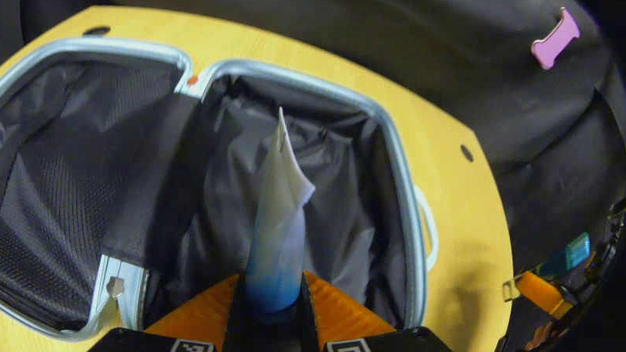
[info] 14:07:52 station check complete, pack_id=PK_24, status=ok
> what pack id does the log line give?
the pack id is PK_24.
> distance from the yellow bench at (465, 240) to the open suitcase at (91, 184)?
Measured point to point, the yellow bench at (465, 240) and the open suitcase at (91, 184) are 20.9 inches apart.
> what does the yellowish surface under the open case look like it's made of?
wood, or something wood-like
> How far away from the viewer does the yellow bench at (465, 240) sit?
The yellow bench at (465, 240) has a depth from the camera of 15.0 inches.
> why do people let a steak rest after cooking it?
resting helps the meat hold on to its juices when you cut it.
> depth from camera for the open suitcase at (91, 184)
The open suitcase at (91, 184) lies at roughly 5.2 inches from the camera.
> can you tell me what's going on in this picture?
a gripper with orange and black fingers is holding a white and blue tube-like item over an open black-lined case on a yellowish surface.
